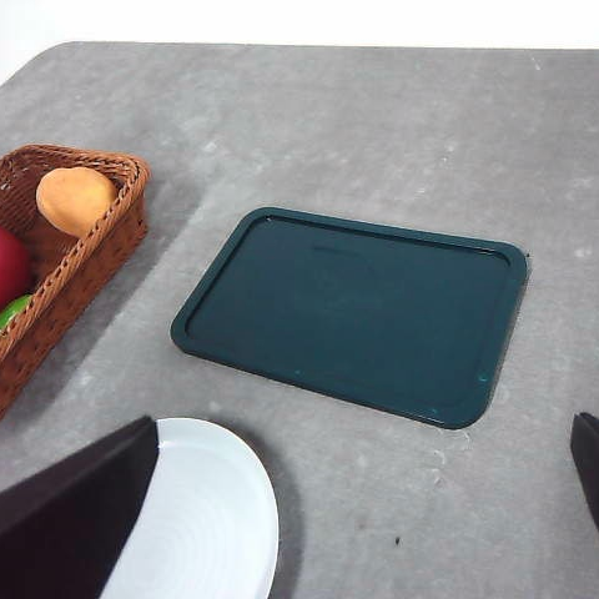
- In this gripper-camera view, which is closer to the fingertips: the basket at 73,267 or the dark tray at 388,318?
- the dark tray
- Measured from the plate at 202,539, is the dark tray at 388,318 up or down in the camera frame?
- up
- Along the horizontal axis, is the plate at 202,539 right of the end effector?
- no
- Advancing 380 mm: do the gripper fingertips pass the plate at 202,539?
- yes
